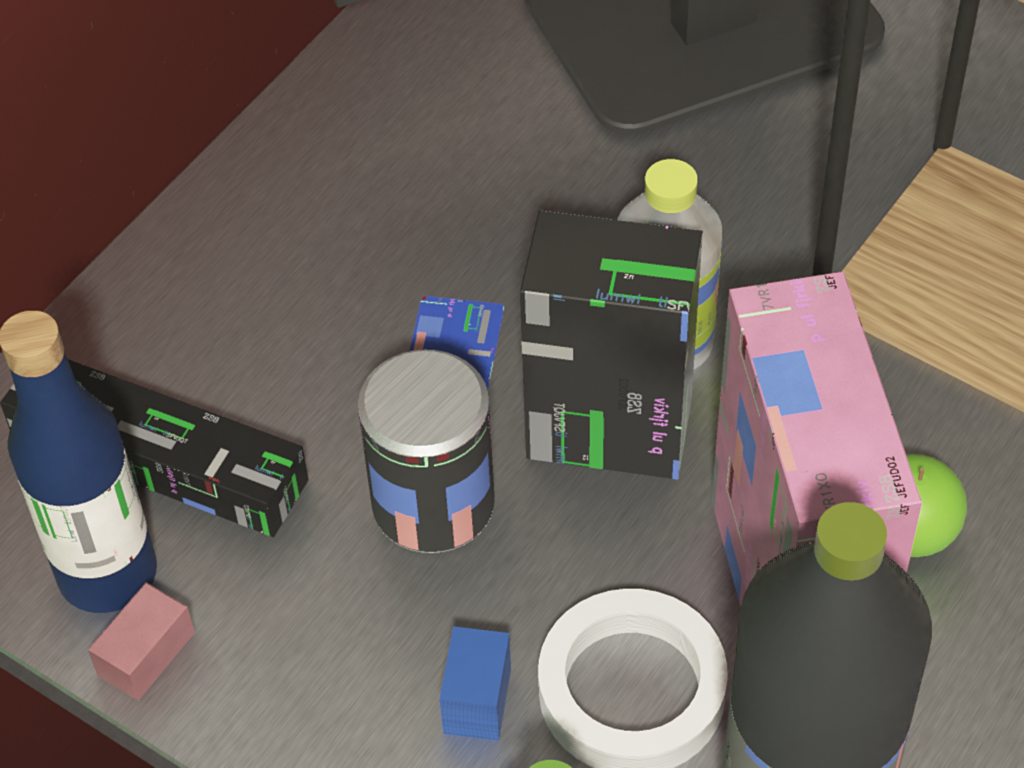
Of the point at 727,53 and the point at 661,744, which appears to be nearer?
the point at 661,744

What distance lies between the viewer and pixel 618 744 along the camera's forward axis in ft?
4.019

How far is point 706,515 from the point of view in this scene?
4.393ft

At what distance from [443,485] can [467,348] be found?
16.9cm

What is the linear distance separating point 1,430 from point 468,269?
1.030 ft

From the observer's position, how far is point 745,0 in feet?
5.065

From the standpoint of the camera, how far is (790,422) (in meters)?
1.127

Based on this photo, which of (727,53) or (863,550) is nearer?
(863,550)

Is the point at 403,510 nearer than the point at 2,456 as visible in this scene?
Yes

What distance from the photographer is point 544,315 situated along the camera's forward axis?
1246 millimetres

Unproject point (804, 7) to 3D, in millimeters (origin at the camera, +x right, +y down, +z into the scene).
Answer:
(206, -265, 1573)

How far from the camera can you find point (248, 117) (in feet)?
5.050

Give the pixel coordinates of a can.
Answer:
[428, 450]

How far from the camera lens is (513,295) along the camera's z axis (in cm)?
144.1

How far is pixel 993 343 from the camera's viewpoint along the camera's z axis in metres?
1.402

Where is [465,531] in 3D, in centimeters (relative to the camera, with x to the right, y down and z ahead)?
(-2.7, 8.7, 131.6)

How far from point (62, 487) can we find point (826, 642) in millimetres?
440

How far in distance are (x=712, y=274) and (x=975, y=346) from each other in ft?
0.612
